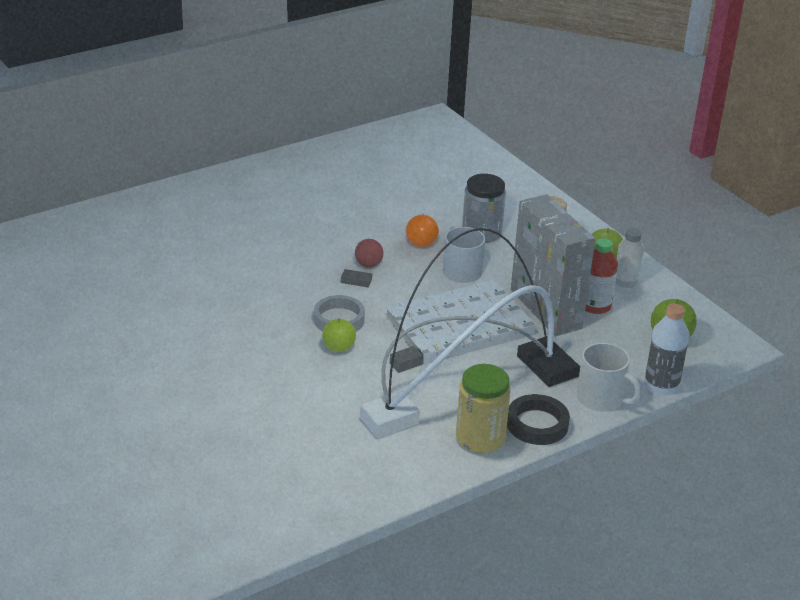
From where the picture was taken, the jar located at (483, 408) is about 2.3 m away.
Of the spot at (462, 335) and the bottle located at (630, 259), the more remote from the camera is the bottle located at (630, 259).
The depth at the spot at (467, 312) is 2.7 m.
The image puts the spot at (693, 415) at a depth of 3.6 m.
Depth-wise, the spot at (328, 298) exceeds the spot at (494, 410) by 0.4 m.
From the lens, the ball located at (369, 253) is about 2.8 m away.
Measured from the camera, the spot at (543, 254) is 2.6 m away.
